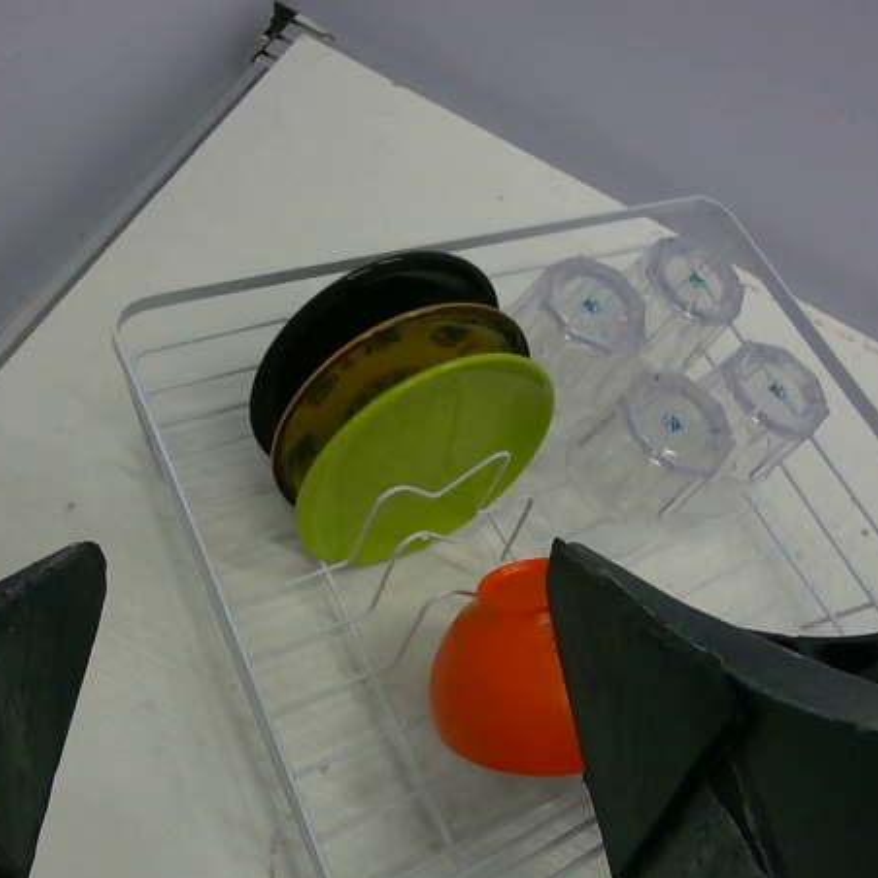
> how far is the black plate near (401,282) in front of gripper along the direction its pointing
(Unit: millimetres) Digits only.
226
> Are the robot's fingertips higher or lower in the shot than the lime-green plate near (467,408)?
lower
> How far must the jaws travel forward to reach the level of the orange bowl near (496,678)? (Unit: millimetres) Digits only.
65
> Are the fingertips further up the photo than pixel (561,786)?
yep
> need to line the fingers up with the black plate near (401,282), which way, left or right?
right
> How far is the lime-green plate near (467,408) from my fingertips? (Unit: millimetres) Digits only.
225
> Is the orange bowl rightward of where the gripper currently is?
yep
